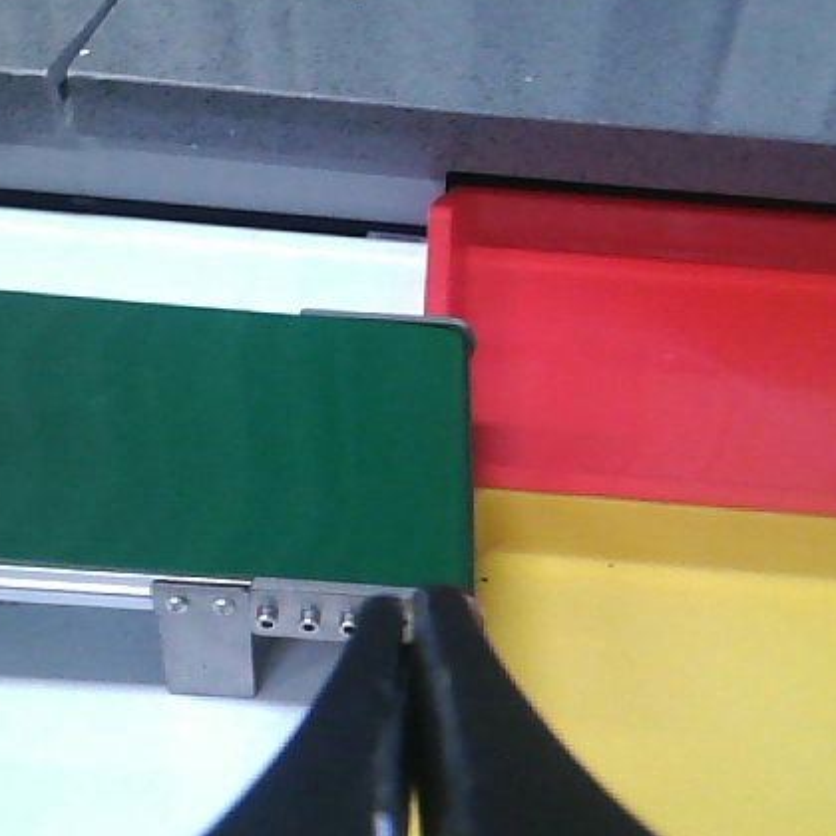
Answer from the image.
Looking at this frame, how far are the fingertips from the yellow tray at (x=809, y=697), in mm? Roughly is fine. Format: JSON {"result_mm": 328}
